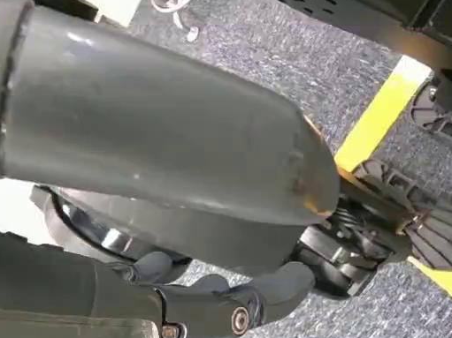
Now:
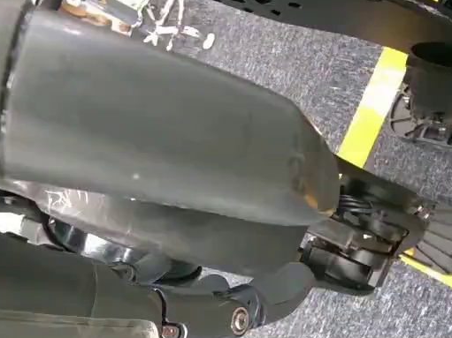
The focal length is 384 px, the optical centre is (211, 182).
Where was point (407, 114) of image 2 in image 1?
[430, 105]
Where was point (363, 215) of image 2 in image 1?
[356, 232]
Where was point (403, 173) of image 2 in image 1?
[413, 163]
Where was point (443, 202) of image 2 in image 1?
[445, 200]
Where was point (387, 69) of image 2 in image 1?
hidden
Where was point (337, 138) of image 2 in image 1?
[355, 114]
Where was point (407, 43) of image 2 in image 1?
[437, 65]
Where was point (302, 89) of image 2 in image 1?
[330, 56]
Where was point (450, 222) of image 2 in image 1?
[446, 221]
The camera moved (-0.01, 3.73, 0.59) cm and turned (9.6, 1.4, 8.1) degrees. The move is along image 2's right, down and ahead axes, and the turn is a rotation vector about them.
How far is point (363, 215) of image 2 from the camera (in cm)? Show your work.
Same point in image 1: (356, 232)
Lens distortion: small
With the camera's turn undone = (356, 232) rotated by (-9.6, -1.4, -8.1) degrees = (360, 277)
Disparity in y = 277 - 215 = 62 px
Pixels from centre = 277 - 182 = 95 px
Depth = (focal length * move down - pixels from centre * move ahead) / disparity = (384 * 3.73 - 95 * 0.59) / 62 = (1432.32 - 56.05) / 62 = 1376.27 / 62 = 22.2 cm
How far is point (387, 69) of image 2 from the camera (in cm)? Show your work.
Same point in image 1: hidden, so can't triangulate
Depth ≈ 60.2 cm
